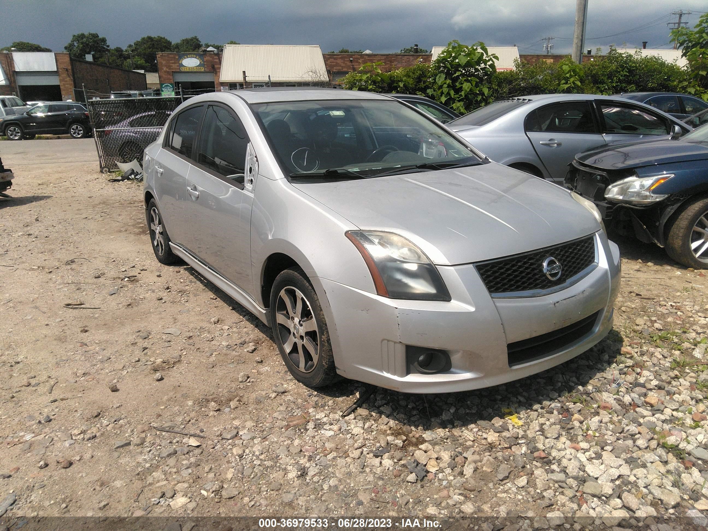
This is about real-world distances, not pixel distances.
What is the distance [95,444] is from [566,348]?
259cm

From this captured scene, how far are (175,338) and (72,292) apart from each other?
165cm

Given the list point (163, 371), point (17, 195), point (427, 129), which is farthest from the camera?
point (17, 195)

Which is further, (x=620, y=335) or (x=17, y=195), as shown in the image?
(x=17, y=195)

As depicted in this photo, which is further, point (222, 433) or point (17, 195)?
point (17, 195)

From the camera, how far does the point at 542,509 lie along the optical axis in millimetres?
2352

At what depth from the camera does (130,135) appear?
41.2 feet

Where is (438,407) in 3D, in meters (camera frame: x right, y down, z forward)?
(0.48, 0.80, 3.09)

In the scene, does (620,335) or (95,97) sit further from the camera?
(95,97)

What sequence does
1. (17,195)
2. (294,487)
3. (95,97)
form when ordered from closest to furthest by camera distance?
(294,487), (17,195), (95,97)

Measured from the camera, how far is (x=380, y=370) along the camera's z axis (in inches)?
109

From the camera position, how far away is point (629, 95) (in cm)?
1207

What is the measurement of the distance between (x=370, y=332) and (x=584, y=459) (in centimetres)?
120

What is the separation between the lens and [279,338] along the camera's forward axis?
3.47m

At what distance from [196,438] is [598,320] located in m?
2.36

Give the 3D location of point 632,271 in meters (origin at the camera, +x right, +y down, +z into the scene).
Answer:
(2.58, 0.05, 5.06)

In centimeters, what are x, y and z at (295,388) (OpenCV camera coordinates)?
(-36, 76, 337)

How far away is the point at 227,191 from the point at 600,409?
2694mm

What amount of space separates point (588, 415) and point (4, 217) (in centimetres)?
882

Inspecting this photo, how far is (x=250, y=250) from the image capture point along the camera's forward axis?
11.6 ft

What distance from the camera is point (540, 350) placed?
9.61ft

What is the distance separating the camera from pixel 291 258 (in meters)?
3.14

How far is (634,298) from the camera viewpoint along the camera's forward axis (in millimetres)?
4441
